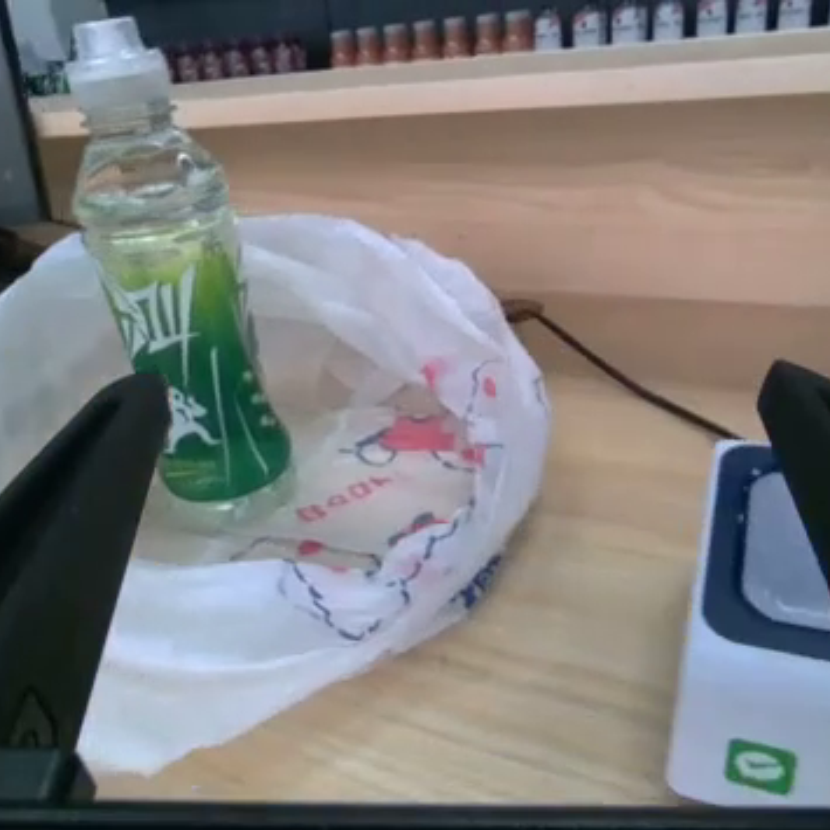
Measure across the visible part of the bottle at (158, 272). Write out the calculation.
Actual size ≈ 6.3 cm
Edge pixels: (107, 290), (240, 246)
Apparent size = √((240 − 107)² + (290 − 246)²) = 140 px
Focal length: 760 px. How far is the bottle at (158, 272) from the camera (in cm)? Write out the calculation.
Distance from the camera = focal length × actual size ÷ apparent size = 760 × 6.3 ÷ 140 = 34.2 cm
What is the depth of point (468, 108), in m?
0.467
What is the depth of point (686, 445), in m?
0.417
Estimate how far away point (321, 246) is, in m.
0.465
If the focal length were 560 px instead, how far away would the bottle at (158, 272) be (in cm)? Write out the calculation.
Distance from the camera = focal length × actual size ÷ apparent size = 560 × 6.3 ÷ 140 = 25.2 cm
